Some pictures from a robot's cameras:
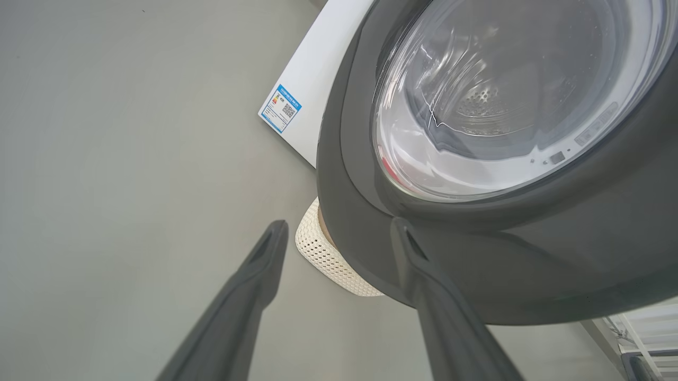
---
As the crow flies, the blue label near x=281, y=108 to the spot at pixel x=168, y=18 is 40.2 cm.
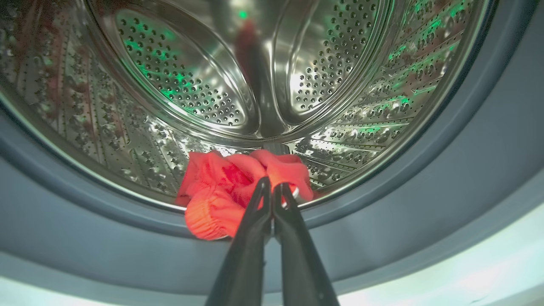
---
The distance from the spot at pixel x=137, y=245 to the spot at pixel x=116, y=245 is 1.6 cm.
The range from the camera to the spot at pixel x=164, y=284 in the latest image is 16.3 cm.
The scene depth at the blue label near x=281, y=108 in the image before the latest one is 63.7 cm.
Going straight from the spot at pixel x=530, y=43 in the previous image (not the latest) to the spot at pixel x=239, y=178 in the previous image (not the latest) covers 60.4 cm.
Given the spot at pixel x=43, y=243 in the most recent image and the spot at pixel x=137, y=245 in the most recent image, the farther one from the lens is the spot at pixel x=137, y=245 in the most recent image.
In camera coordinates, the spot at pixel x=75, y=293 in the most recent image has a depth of 13.0 cm.
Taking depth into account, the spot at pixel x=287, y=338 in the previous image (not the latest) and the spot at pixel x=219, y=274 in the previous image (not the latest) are 18.0 cm apart.
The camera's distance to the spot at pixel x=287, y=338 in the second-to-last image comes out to 49.2 cm.
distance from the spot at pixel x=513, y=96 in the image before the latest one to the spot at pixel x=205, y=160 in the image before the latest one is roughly 62.3 cm
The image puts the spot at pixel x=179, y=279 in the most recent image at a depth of 16.8 cm.
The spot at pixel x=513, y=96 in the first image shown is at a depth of 45.9 cm.
